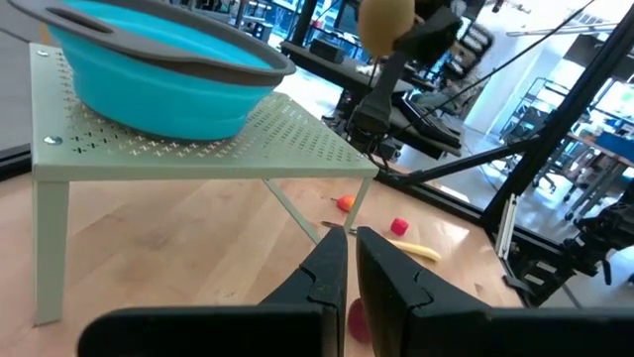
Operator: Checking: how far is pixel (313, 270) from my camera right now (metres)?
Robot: I'd estimate 0.074 m.
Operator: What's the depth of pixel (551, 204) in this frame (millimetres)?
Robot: About 4194 mm from the camera.
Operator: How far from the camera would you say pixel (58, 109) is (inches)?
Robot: Estimated at 9.2 in.
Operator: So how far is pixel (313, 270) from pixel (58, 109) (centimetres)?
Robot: About 26.0 cm apart.
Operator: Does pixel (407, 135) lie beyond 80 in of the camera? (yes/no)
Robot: No.
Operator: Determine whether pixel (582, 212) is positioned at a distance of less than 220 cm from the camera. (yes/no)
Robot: No.
